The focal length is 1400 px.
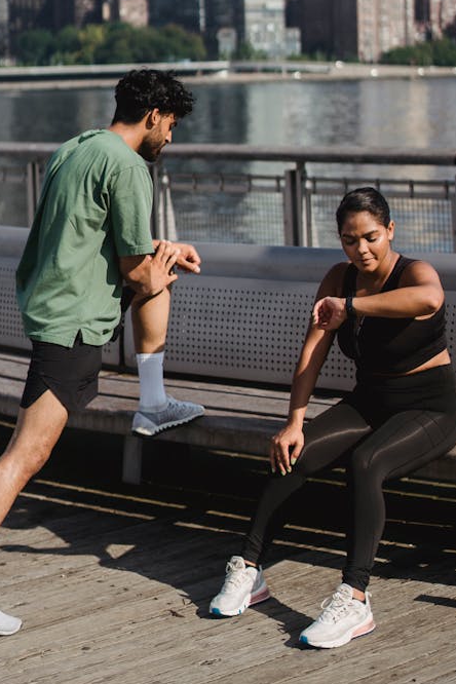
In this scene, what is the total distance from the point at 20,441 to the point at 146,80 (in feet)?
3.64

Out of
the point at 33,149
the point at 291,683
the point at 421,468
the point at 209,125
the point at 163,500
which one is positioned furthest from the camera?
the point at 209,125

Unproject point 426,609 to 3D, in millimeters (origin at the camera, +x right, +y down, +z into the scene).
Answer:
(563, 757, 3960)

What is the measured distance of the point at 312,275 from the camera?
5185 mm

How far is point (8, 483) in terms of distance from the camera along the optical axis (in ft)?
13.0

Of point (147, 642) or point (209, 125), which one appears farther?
point (209, 125)

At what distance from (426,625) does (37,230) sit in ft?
5.21

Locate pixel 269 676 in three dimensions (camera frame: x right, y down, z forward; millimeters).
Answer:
(105, 845, 3536)

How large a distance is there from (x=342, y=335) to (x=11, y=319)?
2244mm

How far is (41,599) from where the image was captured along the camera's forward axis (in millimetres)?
4140

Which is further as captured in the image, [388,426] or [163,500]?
[163,500]

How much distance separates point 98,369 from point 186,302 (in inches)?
55.9

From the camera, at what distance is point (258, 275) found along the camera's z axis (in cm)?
533

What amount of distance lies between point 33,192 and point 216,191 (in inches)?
50.9

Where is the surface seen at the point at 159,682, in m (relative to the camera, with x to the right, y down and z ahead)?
(-0.17, 0.86, 3.51)

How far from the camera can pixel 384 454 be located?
4001 millimetres

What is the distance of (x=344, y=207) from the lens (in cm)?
404

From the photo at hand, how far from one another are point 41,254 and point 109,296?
0.23 metres

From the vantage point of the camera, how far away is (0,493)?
13.0 ft

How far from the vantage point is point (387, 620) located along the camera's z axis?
3.89 m

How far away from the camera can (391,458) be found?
13.2 feet

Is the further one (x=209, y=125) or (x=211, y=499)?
(x=209, y=125)

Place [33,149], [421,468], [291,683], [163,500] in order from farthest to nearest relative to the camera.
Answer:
[33,149] → [163,500] → [421,468] → [291,683]
